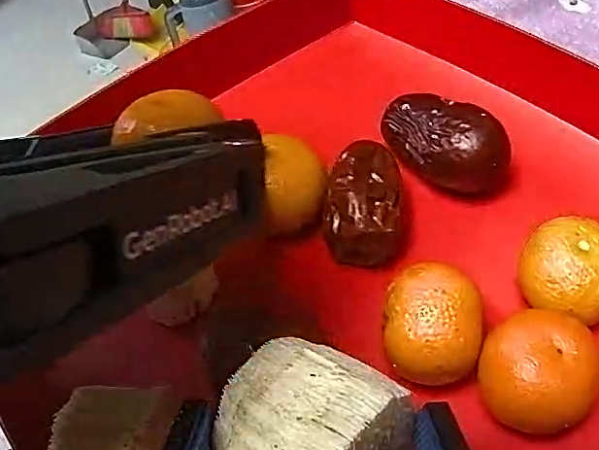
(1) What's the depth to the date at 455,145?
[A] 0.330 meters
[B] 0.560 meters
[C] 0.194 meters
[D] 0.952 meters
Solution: [C]
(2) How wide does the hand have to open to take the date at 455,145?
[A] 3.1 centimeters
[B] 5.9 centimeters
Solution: [A]
